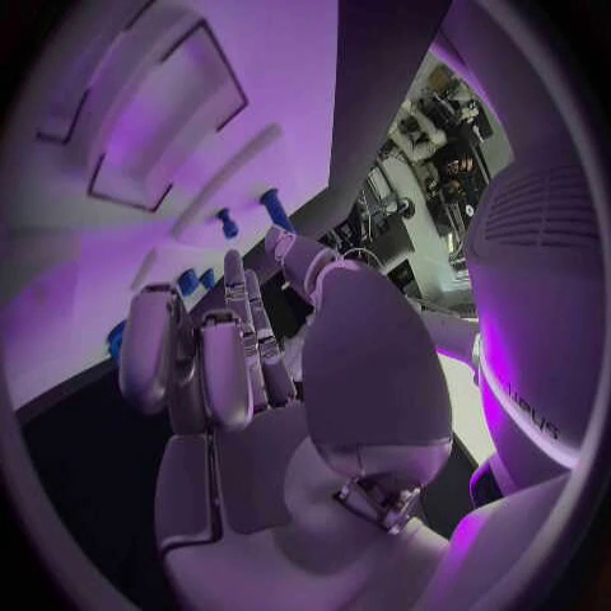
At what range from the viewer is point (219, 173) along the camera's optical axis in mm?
100

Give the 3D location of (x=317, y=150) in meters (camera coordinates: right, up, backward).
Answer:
(0.015, 0.129, -0.153)

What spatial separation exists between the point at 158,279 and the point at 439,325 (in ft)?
1.89

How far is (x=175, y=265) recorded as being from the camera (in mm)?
146

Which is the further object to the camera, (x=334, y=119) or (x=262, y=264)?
(x=262, y=264)

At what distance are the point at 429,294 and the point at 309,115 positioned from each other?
11.905ft

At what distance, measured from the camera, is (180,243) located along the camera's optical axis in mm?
129

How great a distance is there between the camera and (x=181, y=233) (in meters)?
0.12

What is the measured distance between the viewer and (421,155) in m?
1.66

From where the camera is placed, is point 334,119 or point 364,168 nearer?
point 334,119

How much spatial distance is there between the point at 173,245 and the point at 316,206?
25.8 centimetres

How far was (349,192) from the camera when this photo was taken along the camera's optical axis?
1.190 ft

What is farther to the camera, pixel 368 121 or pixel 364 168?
pixel 364 168

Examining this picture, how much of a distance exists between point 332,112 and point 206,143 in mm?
108

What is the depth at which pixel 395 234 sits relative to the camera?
4.539 ft

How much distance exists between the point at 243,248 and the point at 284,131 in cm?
17.0

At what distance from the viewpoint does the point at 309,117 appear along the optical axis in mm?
106

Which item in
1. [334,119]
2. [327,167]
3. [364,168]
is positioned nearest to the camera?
[334,119]

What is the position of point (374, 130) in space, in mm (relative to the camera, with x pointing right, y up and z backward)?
(96, 186, -172)

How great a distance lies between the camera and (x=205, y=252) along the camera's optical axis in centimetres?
17.4

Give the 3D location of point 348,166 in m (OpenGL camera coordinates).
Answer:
(0.072, 0.175, -0.232)

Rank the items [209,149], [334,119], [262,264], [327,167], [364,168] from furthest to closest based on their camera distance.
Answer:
[262,264], [364,168], [327,167], [334,119], [209,149]

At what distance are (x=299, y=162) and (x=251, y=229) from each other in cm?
9.4
